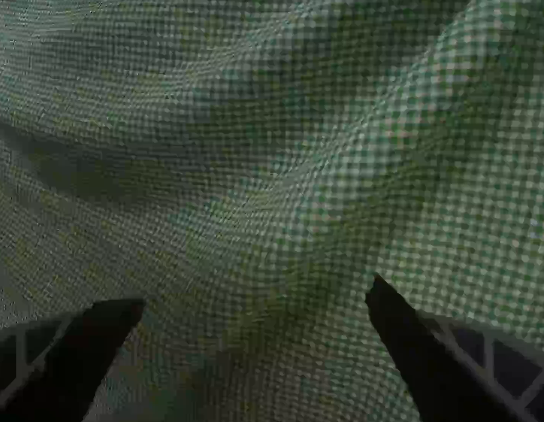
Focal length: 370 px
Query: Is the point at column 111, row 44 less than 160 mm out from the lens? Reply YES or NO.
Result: NO
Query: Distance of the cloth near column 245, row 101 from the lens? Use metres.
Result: 0.245 m
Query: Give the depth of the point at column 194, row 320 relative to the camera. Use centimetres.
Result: 27.2 cm
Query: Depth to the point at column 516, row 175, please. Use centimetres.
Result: 19.0 cm
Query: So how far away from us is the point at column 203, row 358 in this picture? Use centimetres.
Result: 27.9 cm
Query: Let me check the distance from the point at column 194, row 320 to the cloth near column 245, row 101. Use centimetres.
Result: 16.3 cm
